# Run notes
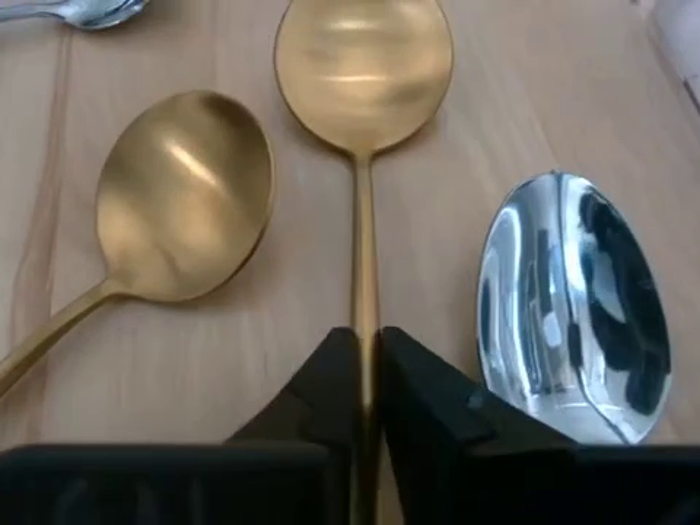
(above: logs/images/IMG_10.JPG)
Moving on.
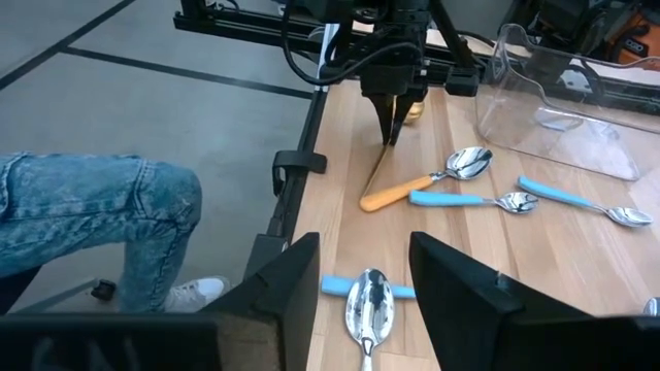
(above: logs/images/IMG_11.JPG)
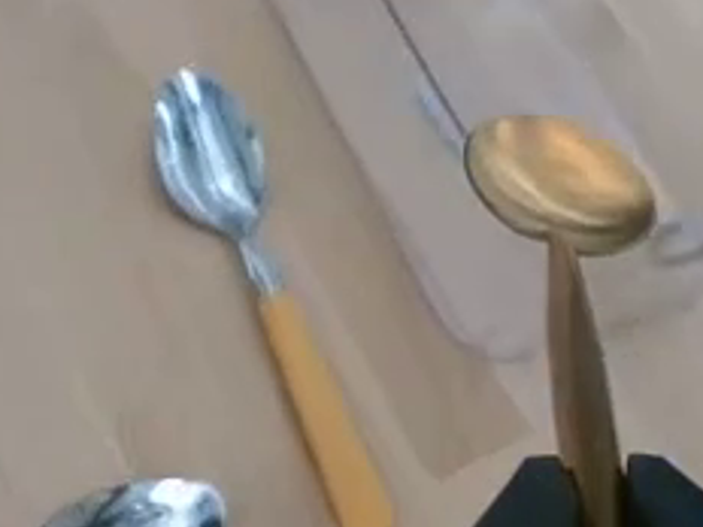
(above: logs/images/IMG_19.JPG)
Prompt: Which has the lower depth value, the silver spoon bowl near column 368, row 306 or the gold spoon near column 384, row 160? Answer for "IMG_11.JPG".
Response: the silver spoon bowl

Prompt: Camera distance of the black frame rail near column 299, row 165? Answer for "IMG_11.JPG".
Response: It's about 15.1 inches away.

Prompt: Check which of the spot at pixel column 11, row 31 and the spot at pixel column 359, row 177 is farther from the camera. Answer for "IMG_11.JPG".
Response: Looks like the spot at pixel column 11, row 31.

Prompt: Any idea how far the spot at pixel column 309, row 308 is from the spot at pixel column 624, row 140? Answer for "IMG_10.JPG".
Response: About 3.7 inches, straight-line.

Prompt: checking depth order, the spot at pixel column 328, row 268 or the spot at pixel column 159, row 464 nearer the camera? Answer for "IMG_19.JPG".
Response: The spot at pixel column 159, row 464 is in front.

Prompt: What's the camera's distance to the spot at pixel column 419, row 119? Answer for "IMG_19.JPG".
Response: Approximately 17.5 inches.

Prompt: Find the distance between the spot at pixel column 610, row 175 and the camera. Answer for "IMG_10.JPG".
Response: About 4.9 inches from the camera.

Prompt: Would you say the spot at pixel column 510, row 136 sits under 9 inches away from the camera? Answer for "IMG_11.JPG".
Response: No.

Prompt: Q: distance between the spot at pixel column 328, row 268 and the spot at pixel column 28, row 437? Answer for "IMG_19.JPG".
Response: I'd say 4.9 inches.

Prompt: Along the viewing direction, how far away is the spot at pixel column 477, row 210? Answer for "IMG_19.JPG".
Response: Maybe 16.8 inches.

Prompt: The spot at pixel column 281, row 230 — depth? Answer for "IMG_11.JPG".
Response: Roughly 11.9 inches.

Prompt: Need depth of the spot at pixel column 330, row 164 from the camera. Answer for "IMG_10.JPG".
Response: It's about 5.0 inches away.

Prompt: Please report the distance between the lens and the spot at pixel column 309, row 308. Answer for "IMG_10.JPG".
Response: Depth: 4.3 inches.

